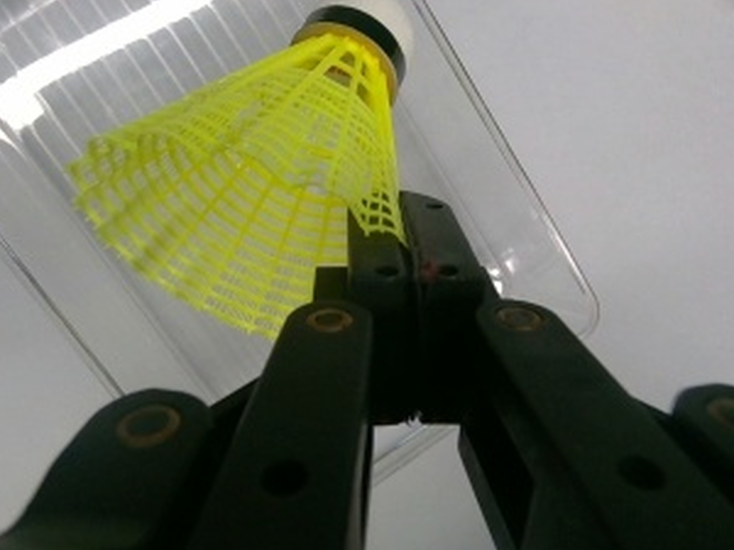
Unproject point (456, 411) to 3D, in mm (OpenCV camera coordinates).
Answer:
(15, 23, 90)

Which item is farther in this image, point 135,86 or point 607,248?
point 607,248

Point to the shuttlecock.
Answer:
[250, 199]

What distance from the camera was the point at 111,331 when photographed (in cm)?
23.8

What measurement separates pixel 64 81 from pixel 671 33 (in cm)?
28.9

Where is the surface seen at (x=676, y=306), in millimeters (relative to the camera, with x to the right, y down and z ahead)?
(168, 17, 287)

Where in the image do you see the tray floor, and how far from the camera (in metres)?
(485, 209), 0.261 metres

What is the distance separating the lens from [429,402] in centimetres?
9.0

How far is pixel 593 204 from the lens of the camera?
0.889 feet

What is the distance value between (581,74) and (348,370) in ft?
0.811

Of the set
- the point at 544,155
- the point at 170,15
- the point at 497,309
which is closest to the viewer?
the point at 497,309

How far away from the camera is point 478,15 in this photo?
0.816ft

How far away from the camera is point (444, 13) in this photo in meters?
0.246

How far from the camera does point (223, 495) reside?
51 mm

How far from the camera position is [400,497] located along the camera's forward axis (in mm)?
272

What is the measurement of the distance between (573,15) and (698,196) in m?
0.116

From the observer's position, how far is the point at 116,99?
0.227 m

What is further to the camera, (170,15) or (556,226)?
(556,226)
